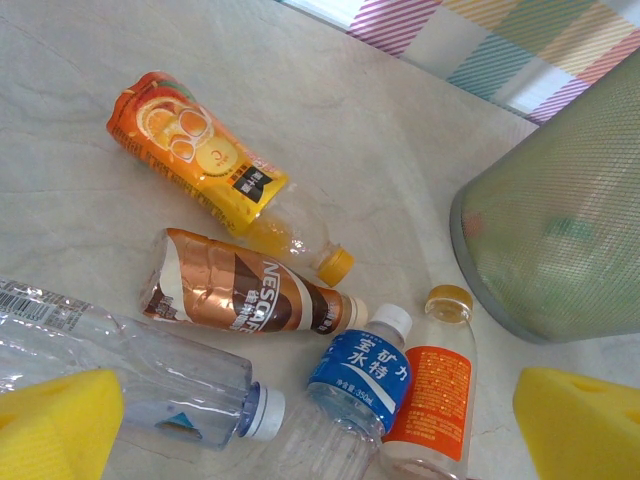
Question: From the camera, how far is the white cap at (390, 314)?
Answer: 304 mm

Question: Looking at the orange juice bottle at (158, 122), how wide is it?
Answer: 53 mm

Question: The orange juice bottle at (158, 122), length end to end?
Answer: 202 mm

